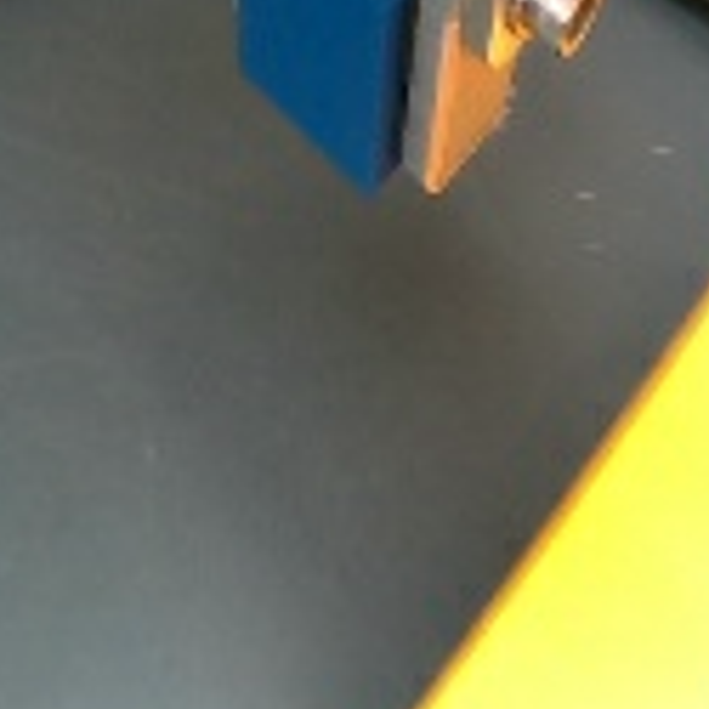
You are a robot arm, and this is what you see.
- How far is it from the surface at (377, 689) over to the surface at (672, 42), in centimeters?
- 16.5 cm.
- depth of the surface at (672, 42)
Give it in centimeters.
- 26.0 cm.
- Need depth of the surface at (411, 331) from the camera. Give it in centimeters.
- 22.2 cm.
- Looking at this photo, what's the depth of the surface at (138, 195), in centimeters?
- 23.5 cm.
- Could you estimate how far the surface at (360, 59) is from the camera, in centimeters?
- 12.8 cm.
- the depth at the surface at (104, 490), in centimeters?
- 20.4 cm.
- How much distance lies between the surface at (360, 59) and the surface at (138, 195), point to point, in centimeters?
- 12.1 cm.
